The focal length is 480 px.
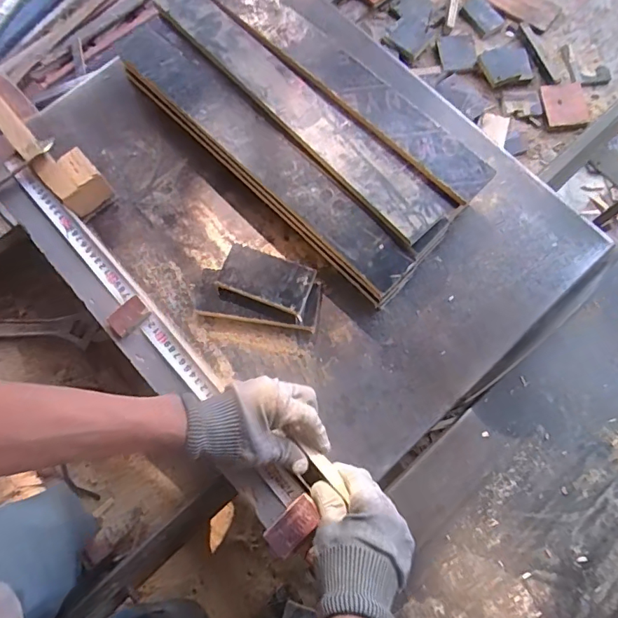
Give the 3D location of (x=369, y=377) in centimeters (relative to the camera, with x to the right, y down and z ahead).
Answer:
(7.6, 8.5, 59.5)

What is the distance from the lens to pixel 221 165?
2.157 ft

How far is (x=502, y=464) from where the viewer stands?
0.571 meters

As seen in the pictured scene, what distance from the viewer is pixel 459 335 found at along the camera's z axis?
0.608m

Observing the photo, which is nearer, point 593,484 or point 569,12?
point 593,484

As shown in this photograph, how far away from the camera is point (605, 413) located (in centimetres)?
57.8

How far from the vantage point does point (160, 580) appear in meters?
1.219

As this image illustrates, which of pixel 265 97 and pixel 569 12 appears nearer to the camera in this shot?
pixel 265 97

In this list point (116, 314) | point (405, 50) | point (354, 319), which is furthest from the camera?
point (405, 50)

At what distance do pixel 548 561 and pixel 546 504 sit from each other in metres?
0.060

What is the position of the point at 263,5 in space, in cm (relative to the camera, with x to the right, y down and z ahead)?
(-6.6, -43.3, 68.2)

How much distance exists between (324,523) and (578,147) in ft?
2.108

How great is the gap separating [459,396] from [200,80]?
0.547 m

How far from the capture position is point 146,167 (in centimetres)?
69.1

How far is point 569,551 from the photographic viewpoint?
21.37 inches

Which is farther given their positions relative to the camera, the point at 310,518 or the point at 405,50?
the point at 405,50

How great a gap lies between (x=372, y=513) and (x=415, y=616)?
0.664 ft

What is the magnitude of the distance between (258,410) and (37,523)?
30.4 cm

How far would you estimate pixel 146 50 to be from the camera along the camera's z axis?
71.0 centimetres

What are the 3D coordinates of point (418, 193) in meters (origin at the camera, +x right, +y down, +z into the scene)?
(0.137, -0.145, 0.598)

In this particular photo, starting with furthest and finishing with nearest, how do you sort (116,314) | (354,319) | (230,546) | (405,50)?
(230,546), (405,50), (354,319), (116,314)

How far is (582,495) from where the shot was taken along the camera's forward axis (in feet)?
1.825

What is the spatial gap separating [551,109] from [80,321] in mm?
803
